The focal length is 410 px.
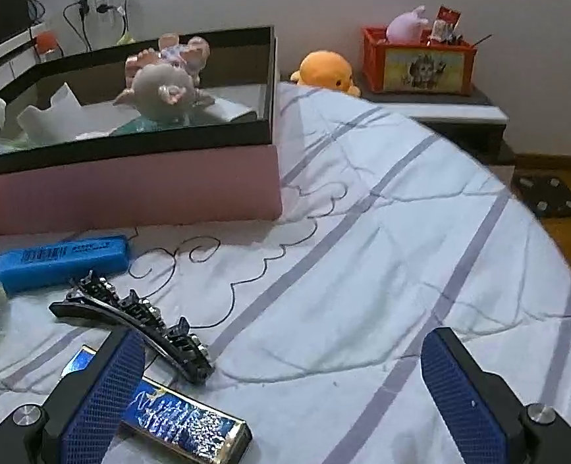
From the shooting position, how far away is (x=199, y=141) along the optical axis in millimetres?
194

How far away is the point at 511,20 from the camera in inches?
44.22

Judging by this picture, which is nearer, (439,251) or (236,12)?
(439,251)

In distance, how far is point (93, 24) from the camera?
113.7 centimetres

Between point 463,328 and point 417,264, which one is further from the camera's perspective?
point 417,264

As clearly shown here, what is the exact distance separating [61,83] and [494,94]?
1436mm

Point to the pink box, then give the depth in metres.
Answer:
(104,182), 0.204 metres

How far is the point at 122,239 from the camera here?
20.1cm

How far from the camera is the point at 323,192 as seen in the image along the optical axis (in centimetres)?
23.5

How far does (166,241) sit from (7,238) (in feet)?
0.394

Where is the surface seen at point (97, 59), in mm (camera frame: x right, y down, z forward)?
(-198, -181, 367)

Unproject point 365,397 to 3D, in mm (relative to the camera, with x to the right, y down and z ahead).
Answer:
(29, 60, 136)

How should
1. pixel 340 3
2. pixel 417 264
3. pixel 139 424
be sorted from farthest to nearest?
pixel 340 3, pixel 417 264, pixel 139 424

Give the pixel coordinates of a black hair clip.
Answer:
[137,320]

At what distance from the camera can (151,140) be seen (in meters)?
0.191

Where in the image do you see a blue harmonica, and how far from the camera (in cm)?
[190, 426], 12.1 cm

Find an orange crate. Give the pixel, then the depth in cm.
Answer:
[413,64], 105.6 cm

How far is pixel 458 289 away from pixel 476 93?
117.6 centimetres

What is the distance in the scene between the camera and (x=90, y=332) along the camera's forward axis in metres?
0.166

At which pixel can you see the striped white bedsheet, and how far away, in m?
(387, 268), 0.184 m

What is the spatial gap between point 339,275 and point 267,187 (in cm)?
6.0

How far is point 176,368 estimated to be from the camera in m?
0.151
